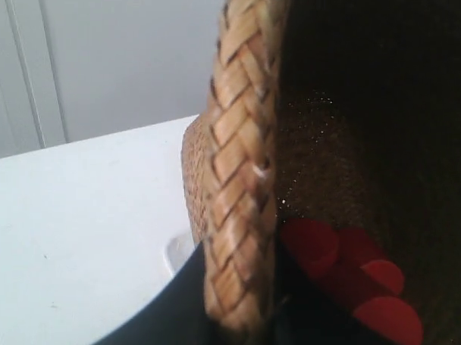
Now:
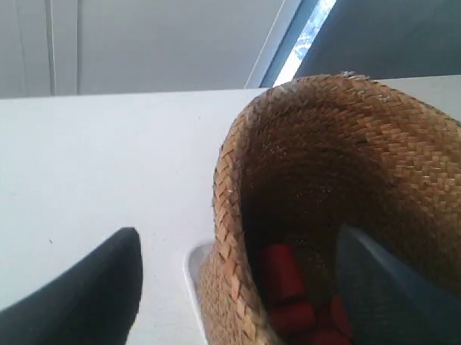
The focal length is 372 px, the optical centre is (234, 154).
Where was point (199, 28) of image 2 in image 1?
[177, 83]
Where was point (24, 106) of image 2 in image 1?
[26, 157]
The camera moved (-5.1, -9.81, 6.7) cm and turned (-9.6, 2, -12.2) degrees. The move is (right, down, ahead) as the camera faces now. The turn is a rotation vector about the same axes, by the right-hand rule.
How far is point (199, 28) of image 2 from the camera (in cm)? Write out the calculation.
Same point in image 1: (177, 83)
Lens distortion: small
With the camera's turn undone = (177, 83) rotated by (9.6, -2, 12.2) degrees = (185, 3)
Shift in y = 3 − 28 = -25 px
Pixels from centre = 3 − 154 = -151 px
Depth = (focal length × move down − pixels from centre × move ahead) / shift = (372 × (-9.81) − (-151) × 6.7) / (-25) = (-3649.32 − (-1011.7)) / (-25) = -2637.62 / (-25) = 105.5 cm
